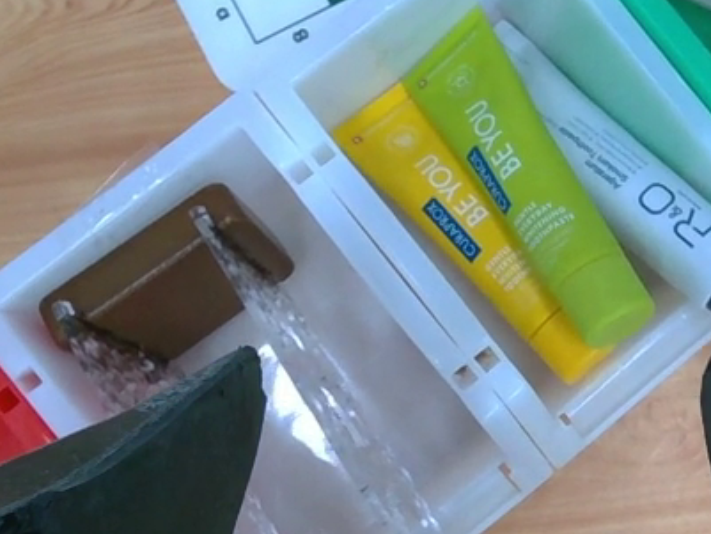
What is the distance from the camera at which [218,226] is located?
27.9cm

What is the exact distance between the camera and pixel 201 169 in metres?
0.28

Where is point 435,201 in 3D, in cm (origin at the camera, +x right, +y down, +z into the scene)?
(3.3, -2.6, 31.0)

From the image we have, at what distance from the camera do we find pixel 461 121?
306 millimetres

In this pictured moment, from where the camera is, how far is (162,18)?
0.36 metres

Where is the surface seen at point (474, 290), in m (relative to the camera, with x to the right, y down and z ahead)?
(0.050, 0.010, 0.316)

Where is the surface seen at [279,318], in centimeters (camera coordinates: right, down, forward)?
(-2.5, 1.8, 27.6)

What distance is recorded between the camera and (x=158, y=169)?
0.27 metres

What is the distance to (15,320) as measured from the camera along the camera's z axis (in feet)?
0.90

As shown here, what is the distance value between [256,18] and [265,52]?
16 millimetres

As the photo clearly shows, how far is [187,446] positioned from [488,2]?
246 mm

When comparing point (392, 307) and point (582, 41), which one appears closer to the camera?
point (392, 307)

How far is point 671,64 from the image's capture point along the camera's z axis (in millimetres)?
257

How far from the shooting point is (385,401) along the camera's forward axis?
32.9 cm

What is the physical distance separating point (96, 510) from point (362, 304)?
0.798 ft

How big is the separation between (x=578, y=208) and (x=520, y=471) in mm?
101

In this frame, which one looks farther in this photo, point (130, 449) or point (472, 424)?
point (472, 424)

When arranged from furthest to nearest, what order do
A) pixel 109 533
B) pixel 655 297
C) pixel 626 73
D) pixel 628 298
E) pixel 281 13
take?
pixel 281 13, pixel 655 297, pixel 626 73, pixel 628 298, pixel 109 533

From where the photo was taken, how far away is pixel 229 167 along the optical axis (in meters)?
0.28

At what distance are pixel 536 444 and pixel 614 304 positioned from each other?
0.06m

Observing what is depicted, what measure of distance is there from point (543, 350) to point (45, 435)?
0.17 m

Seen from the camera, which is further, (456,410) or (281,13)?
(281,13)

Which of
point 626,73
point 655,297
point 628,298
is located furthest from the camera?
point 655,297
